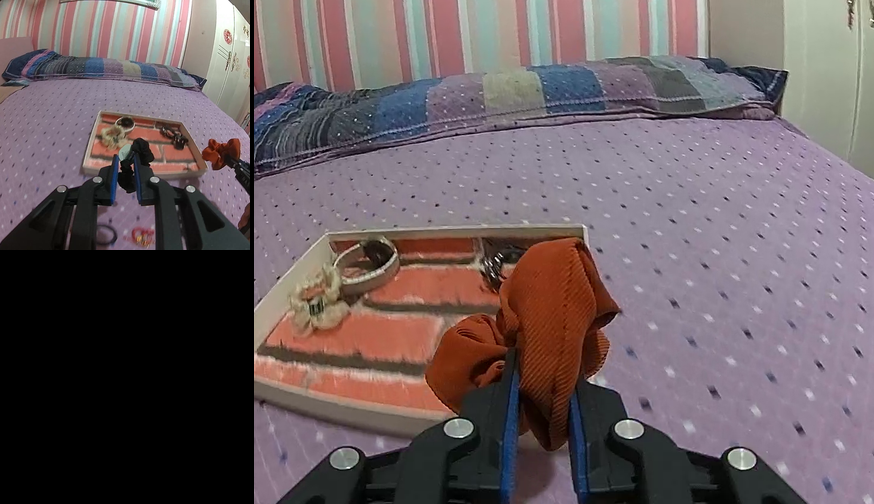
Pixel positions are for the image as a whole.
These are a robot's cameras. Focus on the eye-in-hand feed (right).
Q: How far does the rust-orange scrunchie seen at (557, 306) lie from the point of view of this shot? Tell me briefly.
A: 94 mm.
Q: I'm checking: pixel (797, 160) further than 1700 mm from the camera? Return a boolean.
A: false
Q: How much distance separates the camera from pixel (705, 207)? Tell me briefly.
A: I'd say 490 mm.
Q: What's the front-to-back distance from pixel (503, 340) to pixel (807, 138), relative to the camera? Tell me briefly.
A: About 785 mm.
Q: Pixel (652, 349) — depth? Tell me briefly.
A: About 283 mm.
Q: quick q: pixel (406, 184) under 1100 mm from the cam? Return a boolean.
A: true
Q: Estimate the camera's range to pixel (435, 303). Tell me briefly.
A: It's 337 mm away.
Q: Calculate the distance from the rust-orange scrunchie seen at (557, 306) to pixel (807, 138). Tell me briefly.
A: Estimated: 1145 mm.
